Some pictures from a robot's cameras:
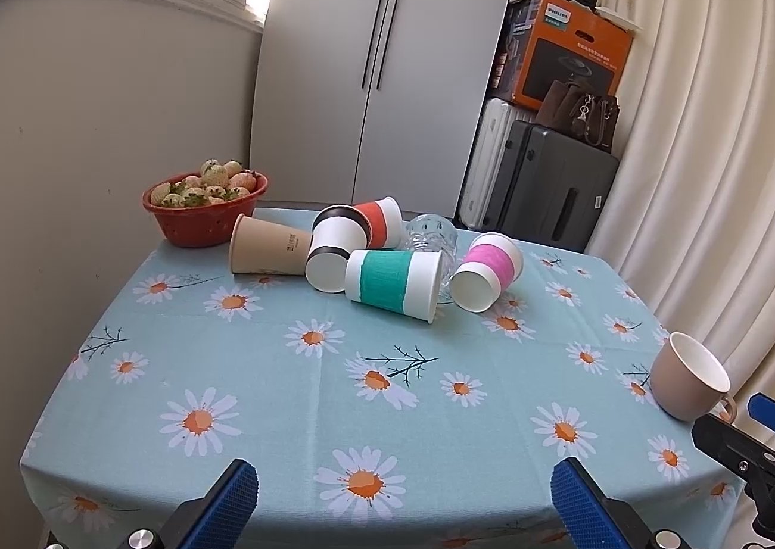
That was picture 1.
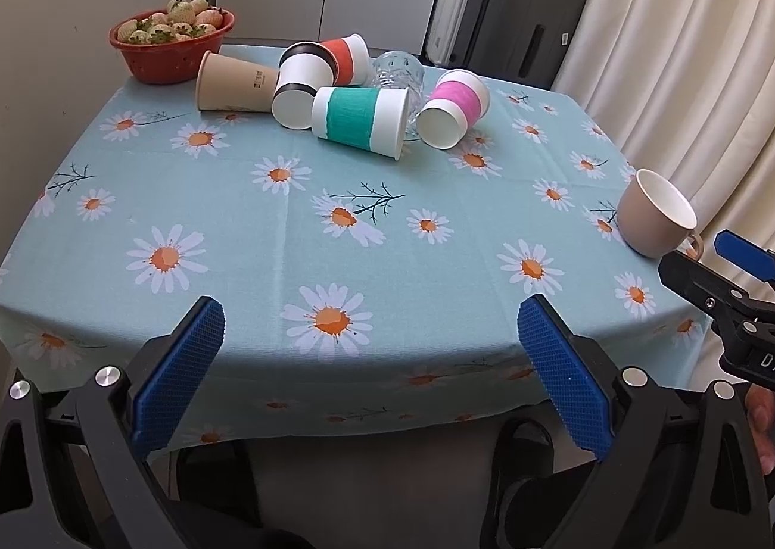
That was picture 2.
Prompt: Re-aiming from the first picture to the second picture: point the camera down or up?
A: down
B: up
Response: A: down

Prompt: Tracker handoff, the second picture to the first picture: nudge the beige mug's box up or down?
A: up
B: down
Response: B: down

